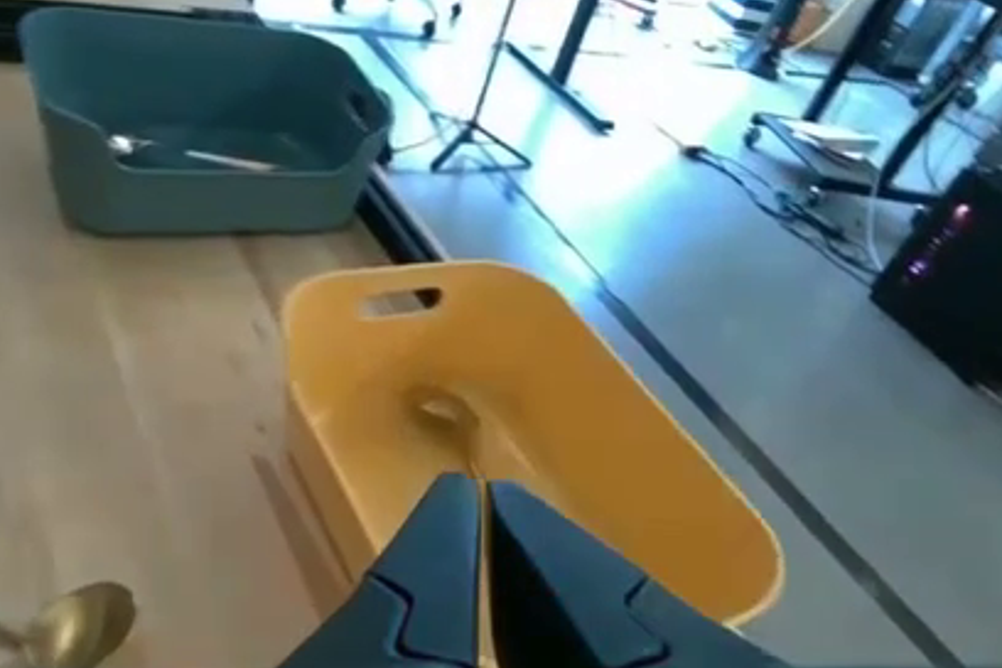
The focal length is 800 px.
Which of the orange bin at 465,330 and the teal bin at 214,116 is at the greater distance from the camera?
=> the teal bin
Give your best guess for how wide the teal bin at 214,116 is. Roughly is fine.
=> about 21 centimetres
